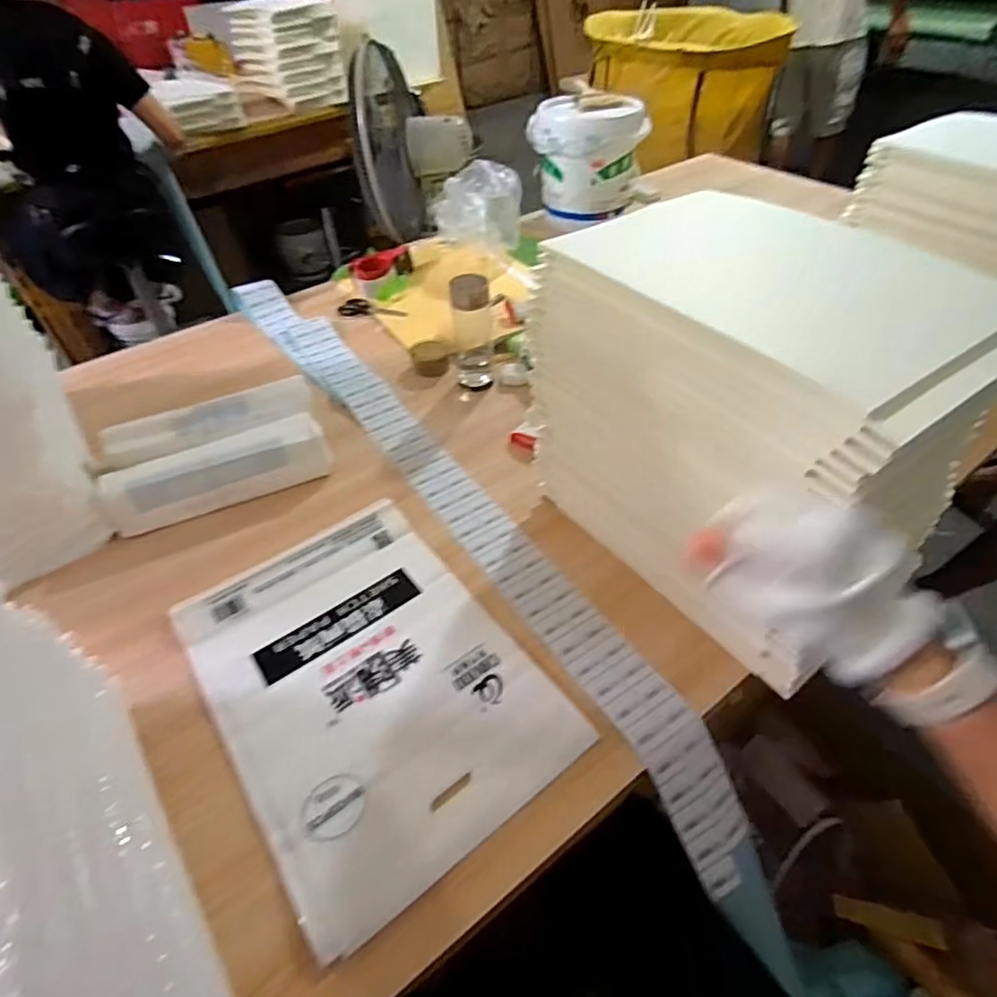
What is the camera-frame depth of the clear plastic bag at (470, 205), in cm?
132.6
